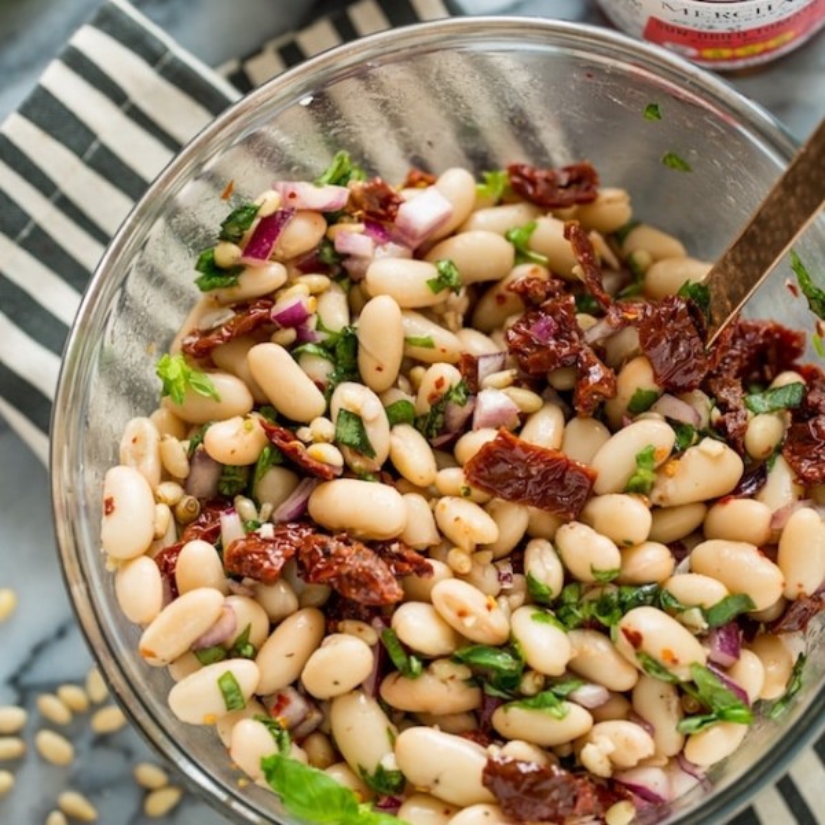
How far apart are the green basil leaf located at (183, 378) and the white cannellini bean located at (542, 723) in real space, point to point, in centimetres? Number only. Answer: 9.4
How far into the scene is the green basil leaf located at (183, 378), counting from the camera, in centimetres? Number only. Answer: 40.4
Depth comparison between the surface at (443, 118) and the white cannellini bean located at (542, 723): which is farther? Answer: surface at (443, 118)
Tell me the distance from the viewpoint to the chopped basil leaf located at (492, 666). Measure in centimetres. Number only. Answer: 38.4
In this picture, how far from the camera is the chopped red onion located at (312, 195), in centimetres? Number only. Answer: 41.3
